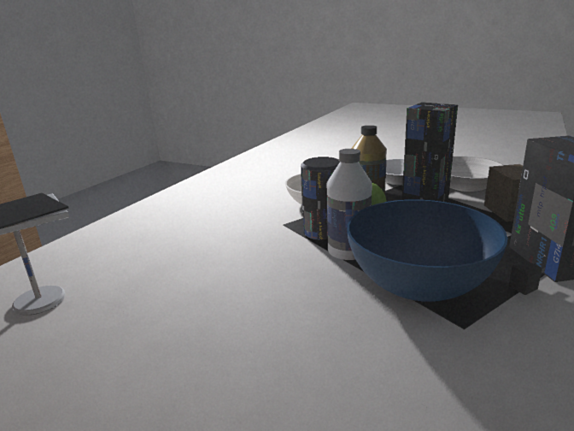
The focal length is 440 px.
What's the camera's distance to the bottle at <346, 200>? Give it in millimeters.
Approx. 597 mm
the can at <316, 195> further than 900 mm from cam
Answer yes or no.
No
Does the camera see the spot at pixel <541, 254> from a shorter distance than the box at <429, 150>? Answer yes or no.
Yes
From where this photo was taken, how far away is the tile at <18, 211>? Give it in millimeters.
Approx. 533 mm
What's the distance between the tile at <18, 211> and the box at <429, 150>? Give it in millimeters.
Approx. 613 mm
